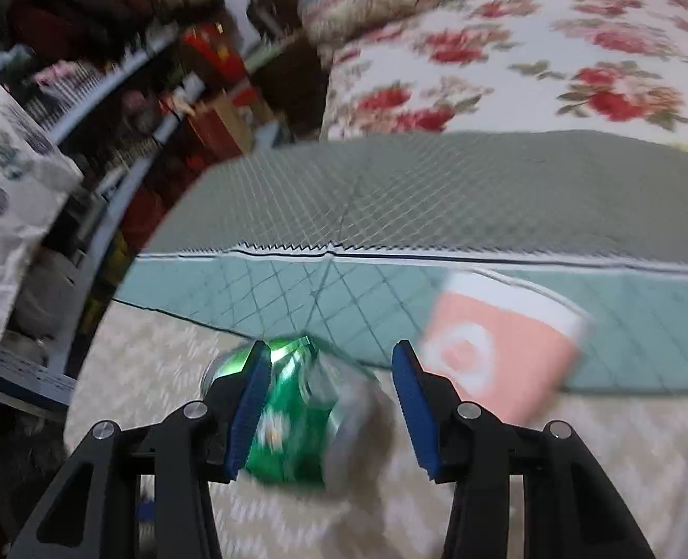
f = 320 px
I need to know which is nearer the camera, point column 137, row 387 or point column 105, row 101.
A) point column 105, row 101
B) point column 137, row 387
B) point column 137, row 387
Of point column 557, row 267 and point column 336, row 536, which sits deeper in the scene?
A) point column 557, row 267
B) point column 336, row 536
A) point column 557, row 267
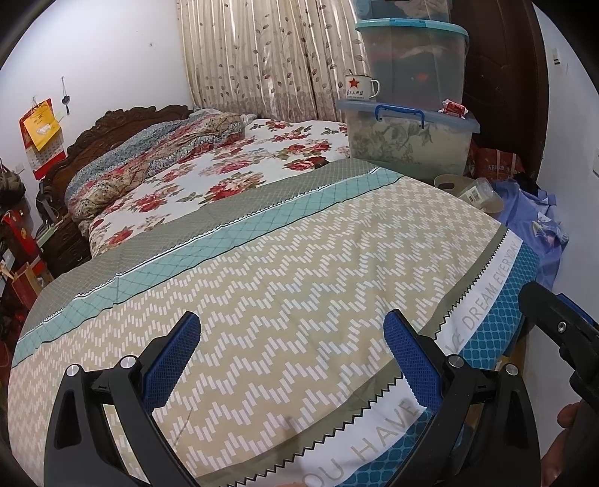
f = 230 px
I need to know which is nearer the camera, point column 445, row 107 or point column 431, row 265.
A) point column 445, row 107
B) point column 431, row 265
B) point column 431, row 265
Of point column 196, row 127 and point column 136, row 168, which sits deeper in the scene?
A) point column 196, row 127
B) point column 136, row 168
A) point column 196, row 127
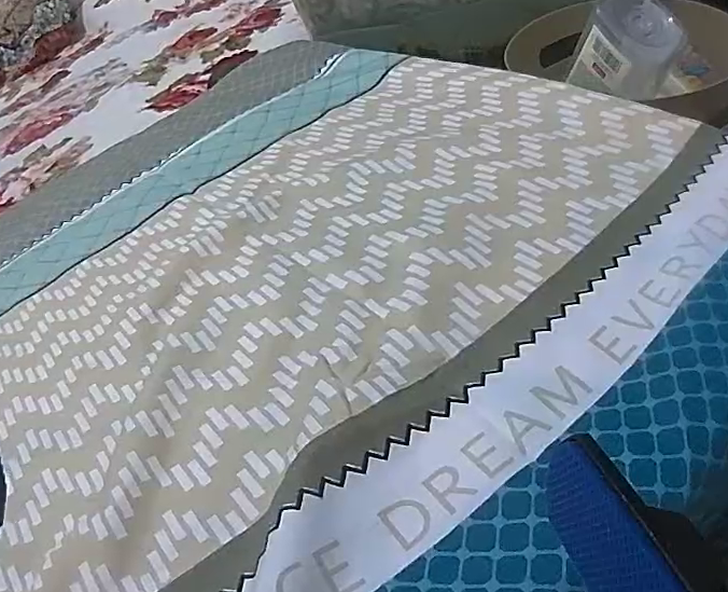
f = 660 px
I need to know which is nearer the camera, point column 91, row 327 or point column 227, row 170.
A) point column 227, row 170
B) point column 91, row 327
B) point column 91, row 327
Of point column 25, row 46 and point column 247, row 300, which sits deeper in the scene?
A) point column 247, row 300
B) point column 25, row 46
B) point column 25, row 46
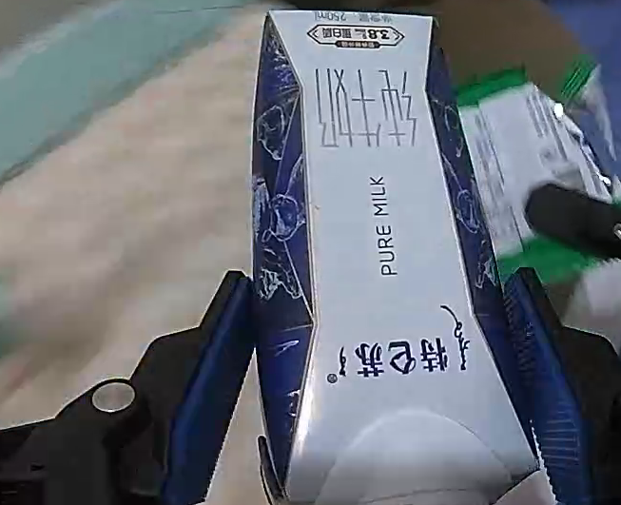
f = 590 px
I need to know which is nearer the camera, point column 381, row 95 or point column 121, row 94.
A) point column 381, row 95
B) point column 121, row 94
A) point column 381, row 95
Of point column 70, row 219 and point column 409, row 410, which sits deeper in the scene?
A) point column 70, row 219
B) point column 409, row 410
A) point column 70, row 219
